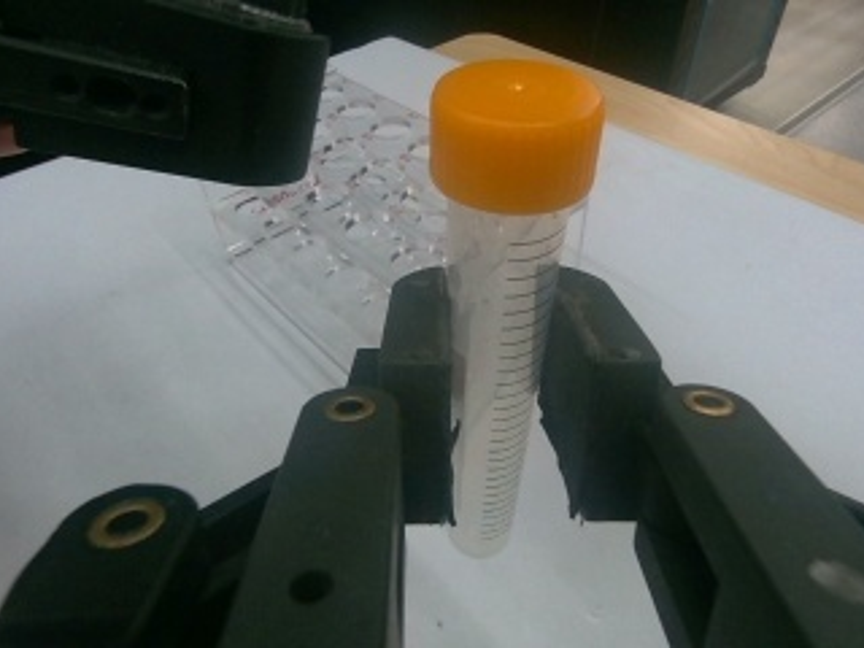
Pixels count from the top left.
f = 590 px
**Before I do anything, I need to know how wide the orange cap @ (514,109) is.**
~1.8 centimetres

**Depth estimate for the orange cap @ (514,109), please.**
~5.9 centimetres

